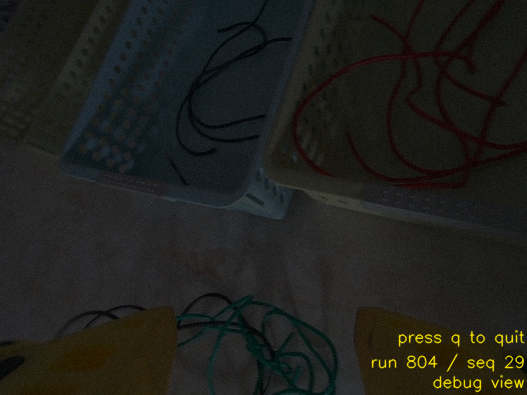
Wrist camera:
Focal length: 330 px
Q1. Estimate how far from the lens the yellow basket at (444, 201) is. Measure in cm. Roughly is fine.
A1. Approximately 15 cm.

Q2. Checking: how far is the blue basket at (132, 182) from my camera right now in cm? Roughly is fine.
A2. Somewhere near 24 cm.

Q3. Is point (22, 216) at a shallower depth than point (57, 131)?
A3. no

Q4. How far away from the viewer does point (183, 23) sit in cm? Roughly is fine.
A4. 39 cm.

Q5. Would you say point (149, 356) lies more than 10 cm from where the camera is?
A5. no

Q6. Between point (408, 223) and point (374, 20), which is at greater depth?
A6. point (374, 20)

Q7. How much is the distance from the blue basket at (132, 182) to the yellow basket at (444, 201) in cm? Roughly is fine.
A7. It's about 20 cm.

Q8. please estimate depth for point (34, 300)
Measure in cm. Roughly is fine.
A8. That's 38 cm.

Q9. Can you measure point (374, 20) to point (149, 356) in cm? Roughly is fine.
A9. I get 32 cm.

